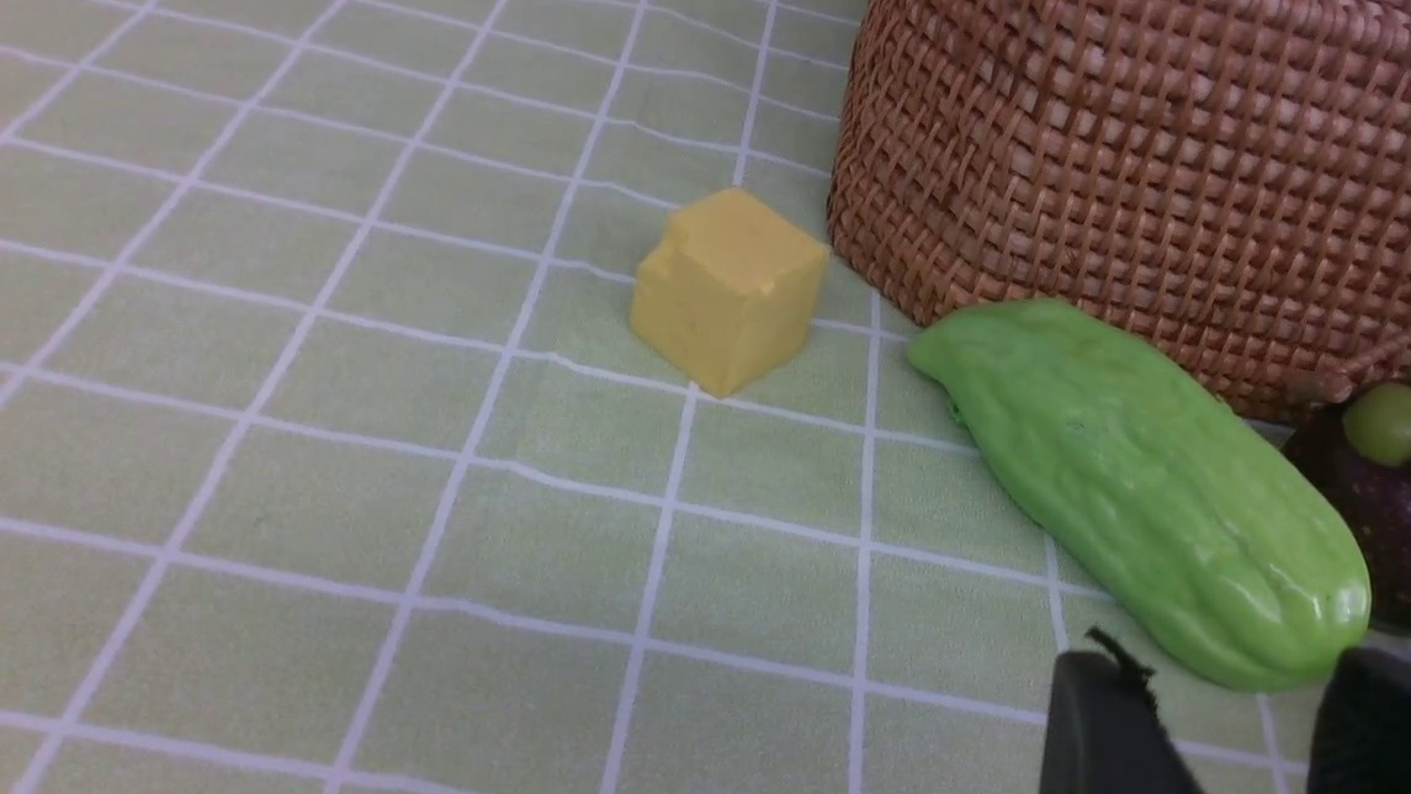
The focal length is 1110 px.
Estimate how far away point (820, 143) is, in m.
0.400
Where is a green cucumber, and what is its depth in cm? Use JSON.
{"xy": [1147, 497], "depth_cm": 25.7}
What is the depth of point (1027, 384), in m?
0.277
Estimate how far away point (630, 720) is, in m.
0.226
